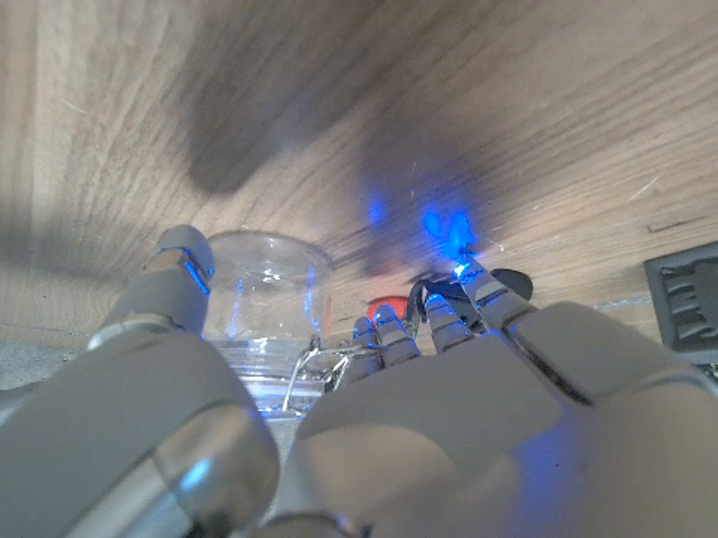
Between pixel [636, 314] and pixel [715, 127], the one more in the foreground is pixel [715, 127].
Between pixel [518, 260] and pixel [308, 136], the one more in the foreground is pixel [308, 136].
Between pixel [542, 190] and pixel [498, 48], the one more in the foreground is pixel [498, 48].
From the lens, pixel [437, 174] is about five inches away.
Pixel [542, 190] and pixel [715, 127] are two inches apart.
